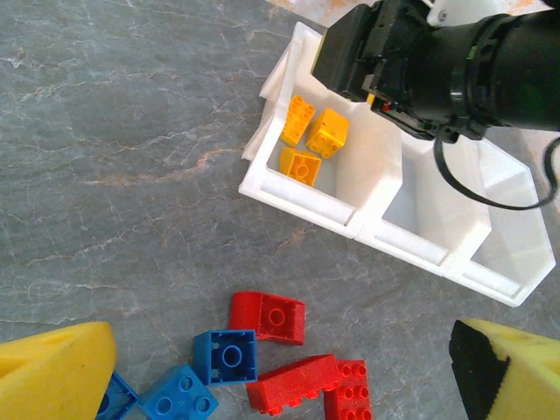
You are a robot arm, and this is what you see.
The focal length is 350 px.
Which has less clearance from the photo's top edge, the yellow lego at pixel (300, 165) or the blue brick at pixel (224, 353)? The yellow lego
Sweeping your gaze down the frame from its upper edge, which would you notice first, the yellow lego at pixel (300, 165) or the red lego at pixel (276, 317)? The yellow lego
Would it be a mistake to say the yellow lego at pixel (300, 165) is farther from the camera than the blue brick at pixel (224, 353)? No
